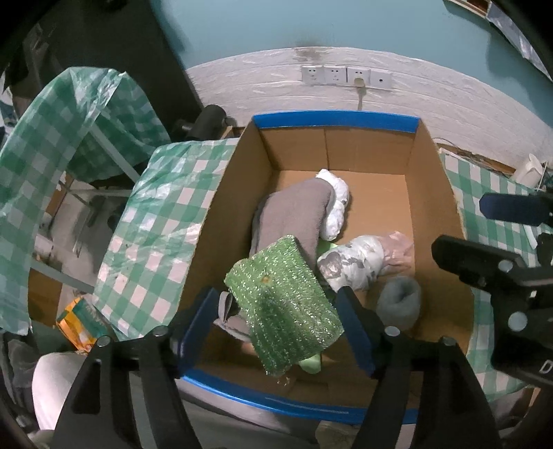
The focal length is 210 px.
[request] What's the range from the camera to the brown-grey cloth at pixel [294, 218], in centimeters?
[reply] about 22.0 cm
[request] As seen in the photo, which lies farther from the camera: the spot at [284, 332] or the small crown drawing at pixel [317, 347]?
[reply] no small crown drawing visible
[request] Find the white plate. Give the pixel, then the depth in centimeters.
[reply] not in frame
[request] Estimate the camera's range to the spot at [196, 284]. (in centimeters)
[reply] about 17.3 cm
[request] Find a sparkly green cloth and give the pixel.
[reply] [283, 306]
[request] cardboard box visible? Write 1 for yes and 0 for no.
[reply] 1
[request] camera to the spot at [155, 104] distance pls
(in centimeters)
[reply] about 60.6 cm
